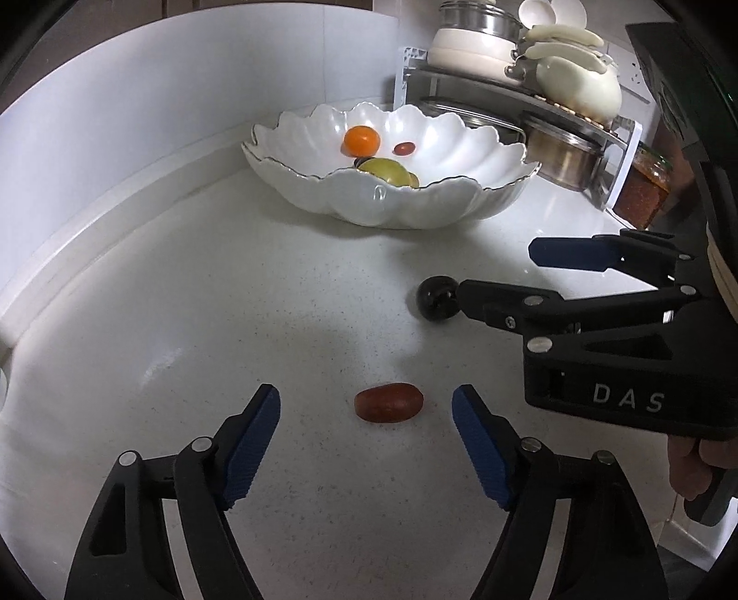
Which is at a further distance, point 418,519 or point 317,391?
point 317,391

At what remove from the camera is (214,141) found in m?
0.274

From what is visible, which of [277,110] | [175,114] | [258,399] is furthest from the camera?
[277,110]

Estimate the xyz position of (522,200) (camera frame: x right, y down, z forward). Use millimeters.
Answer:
(192, -138, 289)

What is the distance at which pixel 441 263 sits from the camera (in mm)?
204

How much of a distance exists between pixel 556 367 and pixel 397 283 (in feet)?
0.450

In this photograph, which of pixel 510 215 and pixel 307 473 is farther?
pixel 510 215

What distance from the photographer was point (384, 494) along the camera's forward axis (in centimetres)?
10.8

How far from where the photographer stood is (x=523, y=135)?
33.7 centimetres

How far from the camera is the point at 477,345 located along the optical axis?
6.26 inches

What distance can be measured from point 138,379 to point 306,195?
16.8cm

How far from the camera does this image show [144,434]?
0.113 meters

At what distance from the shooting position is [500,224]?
0.246m

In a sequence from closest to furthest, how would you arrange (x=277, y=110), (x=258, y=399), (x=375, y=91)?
(x=258, y=399)
(x=277, y=110)
(x=375, y=91)

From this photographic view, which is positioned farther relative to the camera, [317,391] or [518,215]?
[518,215]

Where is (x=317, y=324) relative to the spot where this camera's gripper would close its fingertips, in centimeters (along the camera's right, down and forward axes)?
(-2.9, -2.8, 3.6)

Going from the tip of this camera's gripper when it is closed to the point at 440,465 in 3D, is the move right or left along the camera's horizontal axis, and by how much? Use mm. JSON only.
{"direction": "right", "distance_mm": 35}

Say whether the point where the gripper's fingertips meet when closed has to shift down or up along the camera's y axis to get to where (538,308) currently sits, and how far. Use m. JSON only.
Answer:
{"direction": "up", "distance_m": 0.036}

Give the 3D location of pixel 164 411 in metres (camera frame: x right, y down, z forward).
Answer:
(-0.115, 0.056, 0.124)

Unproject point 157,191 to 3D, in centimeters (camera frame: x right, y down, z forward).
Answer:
(-24.5, -14.2, 24.4)

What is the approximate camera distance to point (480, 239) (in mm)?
226

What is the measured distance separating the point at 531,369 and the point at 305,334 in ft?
0.411

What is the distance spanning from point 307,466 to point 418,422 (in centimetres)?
5.7

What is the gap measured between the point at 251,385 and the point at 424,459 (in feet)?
0.315

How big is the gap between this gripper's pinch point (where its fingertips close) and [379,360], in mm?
25

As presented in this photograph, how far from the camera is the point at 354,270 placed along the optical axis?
197 millimetres

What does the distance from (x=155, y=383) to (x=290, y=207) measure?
0.195m
